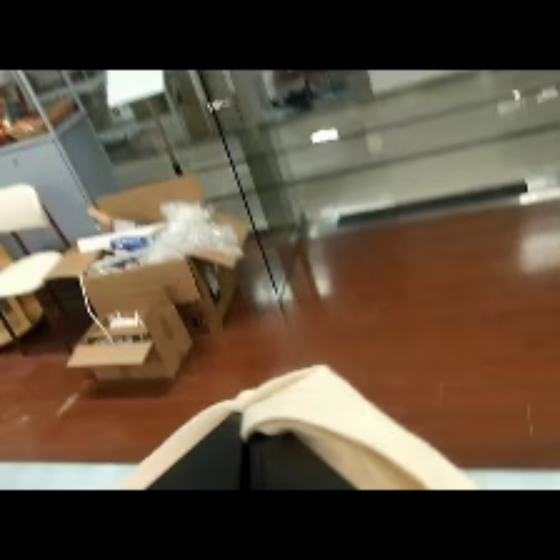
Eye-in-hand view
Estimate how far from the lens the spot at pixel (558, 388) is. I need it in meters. 1.88 m
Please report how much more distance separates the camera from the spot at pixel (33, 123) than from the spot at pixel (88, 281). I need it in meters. 0.65 m
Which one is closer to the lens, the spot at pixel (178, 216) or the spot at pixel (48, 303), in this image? the spot at pixel (178, 216)
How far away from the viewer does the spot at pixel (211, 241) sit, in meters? 2.67 m
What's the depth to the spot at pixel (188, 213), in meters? 2.67 m
